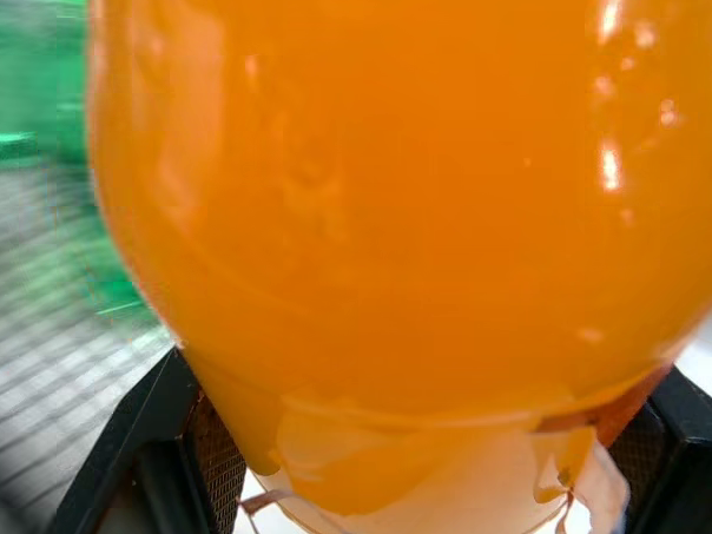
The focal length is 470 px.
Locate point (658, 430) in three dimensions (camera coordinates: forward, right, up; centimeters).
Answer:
(6.1, 4.0, -2.2)

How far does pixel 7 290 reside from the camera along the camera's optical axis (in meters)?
0.227

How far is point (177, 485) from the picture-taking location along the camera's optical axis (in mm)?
64

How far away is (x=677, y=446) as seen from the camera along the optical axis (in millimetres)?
60

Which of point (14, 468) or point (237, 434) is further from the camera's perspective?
point (14, 468)

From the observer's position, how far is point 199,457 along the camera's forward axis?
6.4cm

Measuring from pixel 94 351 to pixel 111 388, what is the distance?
0.071ft

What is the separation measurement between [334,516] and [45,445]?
17.6 cm

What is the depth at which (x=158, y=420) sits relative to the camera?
6.2 centimetres

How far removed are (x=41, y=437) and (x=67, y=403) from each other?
0.051ft

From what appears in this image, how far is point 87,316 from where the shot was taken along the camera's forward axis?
0.223 metres

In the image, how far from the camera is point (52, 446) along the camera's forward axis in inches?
7.25

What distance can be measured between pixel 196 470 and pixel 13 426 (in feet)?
0.569

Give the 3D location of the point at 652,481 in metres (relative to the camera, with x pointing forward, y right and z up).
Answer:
(0.063, 0.041, -0.030)

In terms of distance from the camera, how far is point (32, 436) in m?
0.186

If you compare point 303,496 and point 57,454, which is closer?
point 303,496

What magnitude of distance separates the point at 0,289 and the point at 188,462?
0.736 ft

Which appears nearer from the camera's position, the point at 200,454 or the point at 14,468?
the point at 200,454

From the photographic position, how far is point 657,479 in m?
0.063

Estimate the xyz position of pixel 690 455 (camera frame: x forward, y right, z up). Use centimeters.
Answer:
(6.0, 4.4, -2.5)
